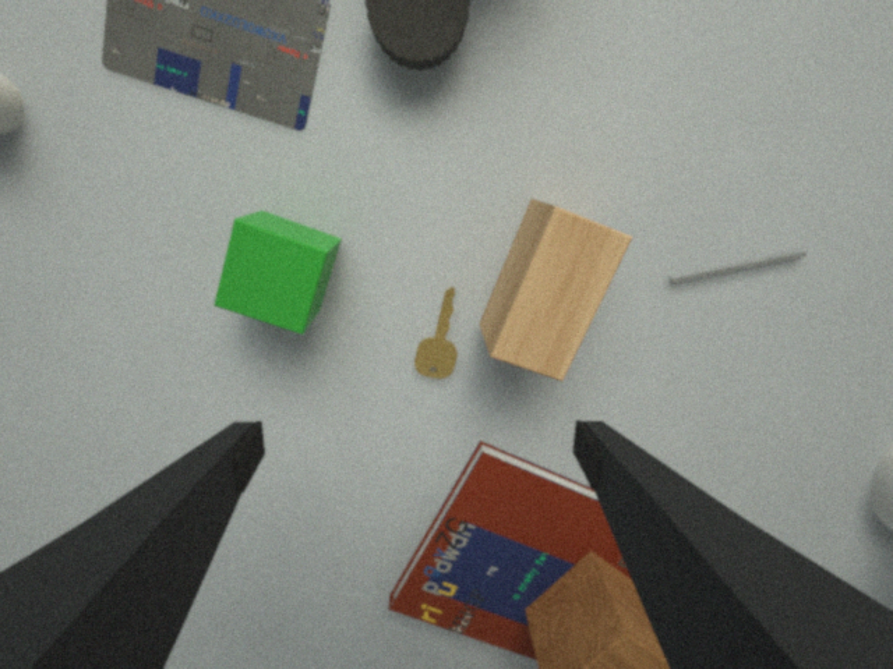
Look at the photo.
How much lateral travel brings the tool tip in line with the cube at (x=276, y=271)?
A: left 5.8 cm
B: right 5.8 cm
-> A
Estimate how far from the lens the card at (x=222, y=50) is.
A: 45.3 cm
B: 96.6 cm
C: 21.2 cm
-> C
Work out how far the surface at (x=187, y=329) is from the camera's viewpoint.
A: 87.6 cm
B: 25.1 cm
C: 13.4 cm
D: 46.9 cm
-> B
